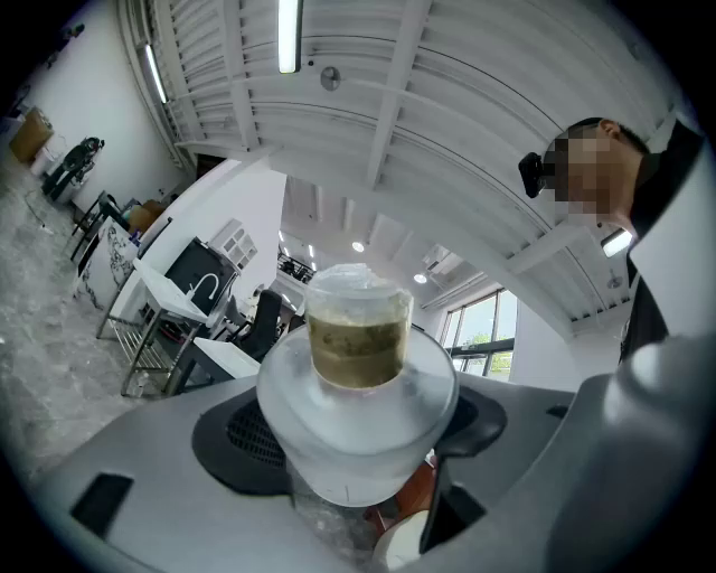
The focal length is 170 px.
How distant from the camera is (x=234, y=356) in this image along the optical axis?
0.876 metres

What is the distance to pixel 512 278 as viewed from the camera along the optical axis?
1.559 metres

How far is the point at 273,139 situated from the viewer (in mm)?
1714

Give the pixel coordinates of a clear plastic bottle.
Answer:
(356, 359)

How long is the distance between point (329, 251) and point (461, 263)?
5.368 m

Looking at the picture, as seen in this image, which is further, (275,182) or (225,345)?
(275,182)

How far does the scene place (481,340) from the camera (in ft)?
12.743

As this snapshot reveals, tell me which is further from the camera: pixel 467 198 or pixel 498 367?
pixel 498 367

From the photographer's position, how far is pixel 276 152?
178.9 centimetres

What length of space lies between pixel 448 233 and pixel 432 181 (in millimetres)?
555

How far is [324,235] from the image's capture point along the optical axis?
7648 millimetres

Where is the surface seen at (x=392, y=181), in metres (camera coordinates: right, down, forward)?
(0.400, -1.132, 1.632)

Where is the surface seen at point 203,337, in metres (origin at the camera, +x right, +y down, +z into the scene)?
(-1.793, 0.598, 1.564)

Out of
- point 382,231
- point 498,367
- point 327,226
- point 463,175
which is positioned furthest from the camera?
point 327,226

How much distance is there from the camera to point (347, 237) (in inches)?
304.72

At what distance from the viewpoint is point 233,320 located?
5.407 ft

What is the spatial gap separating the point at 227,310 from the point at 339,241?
649.4 cm

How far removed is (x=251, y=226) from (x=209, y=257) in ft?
6.431
